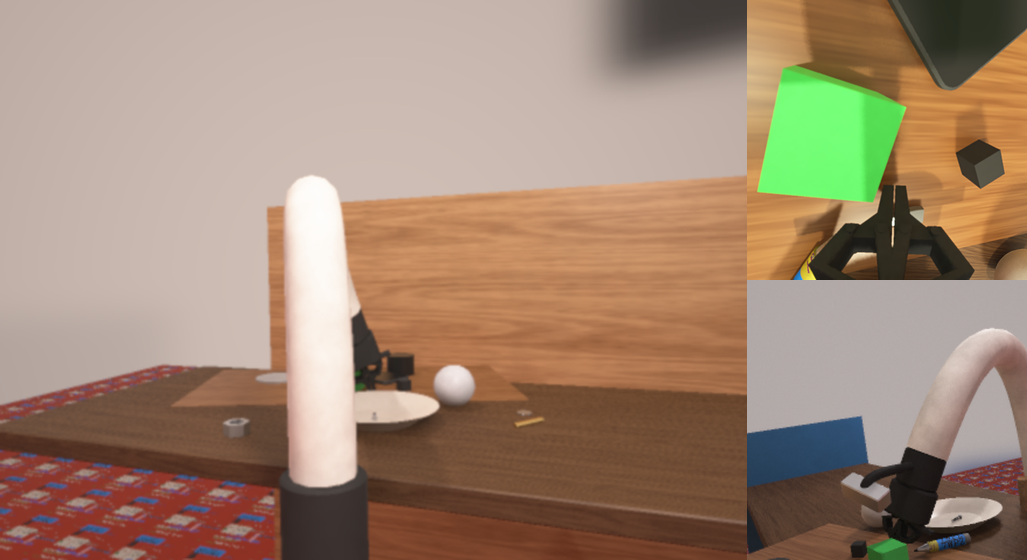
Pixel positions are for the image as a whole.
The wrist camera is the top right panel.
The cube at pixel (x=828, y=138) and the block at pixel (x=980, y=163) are 3.8 in apart.
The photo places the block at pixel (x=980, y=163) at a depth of 5.1 in.
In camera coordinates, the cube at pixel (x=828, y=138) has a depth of 3.0 in.
